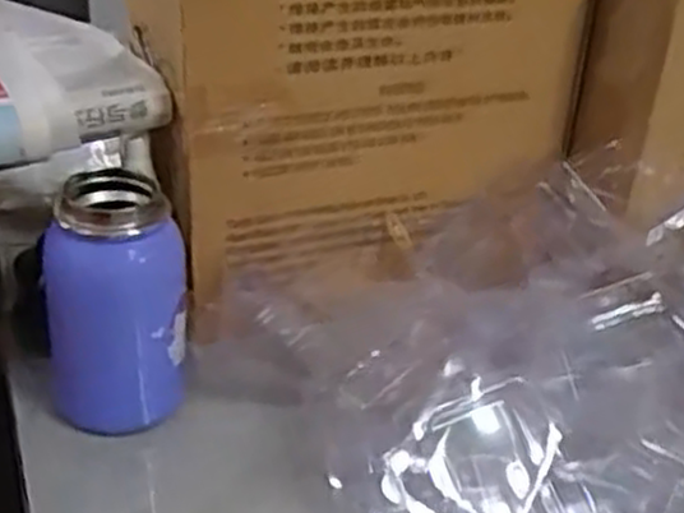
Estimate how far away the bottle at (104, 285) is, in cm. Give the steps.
Opposite edges: (114, 168), (113, 434)
Physical size ≈ 15.1 cm
Size in the image = √((114 − 113)² + (434 − 168)²) = 266 px
Focal length ≈ 970 px
Depth = focal length × physical size / size in the image = 970 × 15.1 / 266 = 55.1 cm
